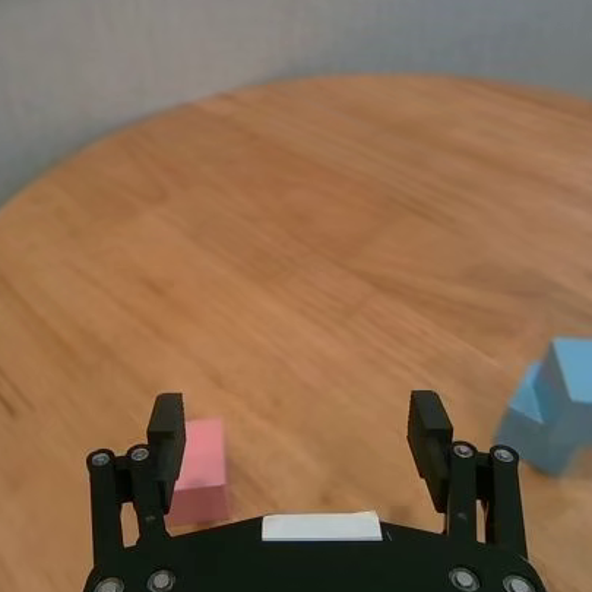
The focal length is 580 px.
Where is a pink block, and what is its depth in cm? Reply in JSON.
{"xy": [200, 493], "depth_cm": 22.3}
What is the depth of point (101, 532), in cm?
12.7
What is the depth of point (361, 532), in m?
0.10
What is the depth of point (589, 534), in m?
0.23
